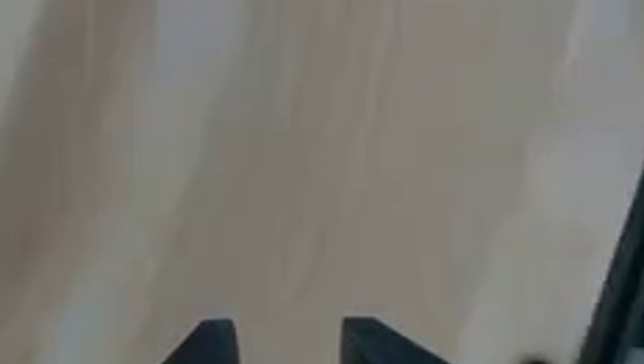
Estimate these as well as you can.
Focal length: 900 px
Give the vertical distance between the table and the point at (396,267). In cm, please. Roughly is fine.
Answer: 0
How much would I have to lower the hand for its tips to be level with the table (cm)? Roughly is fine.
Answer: 10
